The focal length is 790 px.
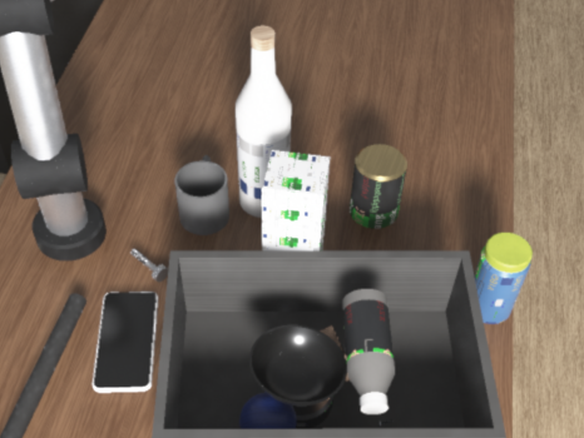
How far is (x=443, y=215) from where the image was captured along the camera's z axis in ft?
3.97

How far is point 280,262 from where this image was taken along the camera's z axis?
1.00 metres

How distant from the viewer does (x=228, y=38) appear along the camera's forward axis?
1.50 m

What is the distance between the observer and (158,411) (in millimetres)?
848

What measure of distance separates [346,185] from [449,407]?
406 millimetres

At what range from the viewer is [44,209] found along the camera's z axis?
3.575 ft

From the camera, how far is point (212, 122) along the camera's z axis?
134.2 cm

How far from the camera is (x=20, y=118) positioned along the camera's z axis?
99.6 centimetres

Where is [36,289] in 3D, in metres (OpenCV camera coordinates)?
(-0.358, 0.099, 1.102)

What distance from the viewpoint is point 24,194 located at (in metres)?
1.04

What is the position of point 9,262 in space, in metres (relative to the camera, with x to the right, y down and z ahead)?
(-0.407, 0.062, 1.133)

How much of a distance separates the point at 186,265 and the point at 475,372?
1.247 ft

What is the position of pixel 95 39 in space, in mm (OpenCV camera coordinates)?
(-362, -331, 1486)

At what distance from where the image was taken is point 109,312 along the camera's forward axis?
3.507 feet

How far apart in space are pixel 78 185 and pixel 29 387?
0.27 metres
